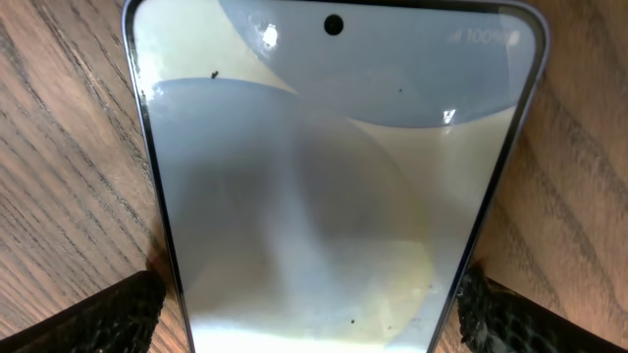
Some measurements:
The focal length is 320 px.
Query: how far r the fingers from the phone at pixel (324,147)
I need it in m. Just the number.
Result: 0.05
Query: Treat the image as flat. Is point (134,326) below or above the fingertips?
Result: below
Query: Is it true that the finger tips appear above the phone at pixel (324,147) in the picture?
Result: no
